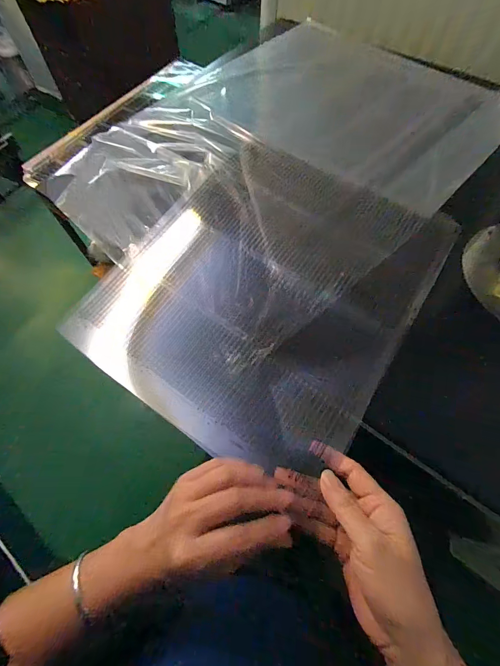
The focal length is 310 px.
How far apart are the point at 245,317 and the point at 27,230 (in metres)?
1.769

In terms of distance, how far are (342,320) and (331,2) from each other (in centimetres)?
92.7

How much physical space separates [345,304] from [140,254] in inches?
10.85

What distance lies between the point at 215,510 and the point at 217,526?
0.010 meters

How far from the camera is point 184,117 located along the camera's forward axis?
1.827 ft

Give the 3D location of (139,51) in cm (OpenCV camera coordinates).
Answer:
(-54.6, -139.4, 145.9)

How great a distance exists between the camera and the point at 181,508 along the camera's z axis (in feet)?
0.770

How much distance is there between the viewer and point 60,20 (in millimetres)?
1196

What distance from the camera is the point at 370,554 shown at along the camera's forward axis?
9.17 inches

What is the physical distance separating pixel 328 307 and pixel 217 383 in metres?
0.159

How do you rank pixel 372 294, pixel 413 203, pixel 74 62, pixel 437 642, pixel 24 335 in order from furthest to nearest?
pixel 74 62
pixel 24 335
pixel 413 203
pixel 372 294
pixel 437 642

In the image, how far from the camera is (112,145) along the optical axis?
1.559 feet

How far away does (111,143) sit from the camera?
0.478 m

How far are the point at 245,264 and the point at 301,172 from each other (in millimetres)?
197

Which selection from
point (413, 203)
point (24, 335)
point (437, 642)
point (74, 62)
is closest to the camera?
point (437, 642)

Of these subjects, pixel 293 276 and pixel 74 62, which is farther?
pixel 74 62

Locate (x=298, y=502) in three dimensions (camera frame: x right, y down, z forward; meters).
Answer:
(0.041, 0.145, 0.276)

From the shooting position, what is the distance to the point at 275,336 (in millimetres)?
367

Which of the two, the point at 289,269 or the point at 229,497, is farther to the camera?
the point at 289,269

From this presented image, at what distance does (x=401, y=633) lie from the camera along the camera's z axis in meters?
0.222

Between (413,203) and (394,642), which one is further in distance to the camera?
(413,203)

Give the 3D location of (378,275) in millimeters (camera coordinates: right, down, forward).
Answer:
(162, -74, 402)

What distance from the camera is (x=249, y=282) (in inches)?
15.45
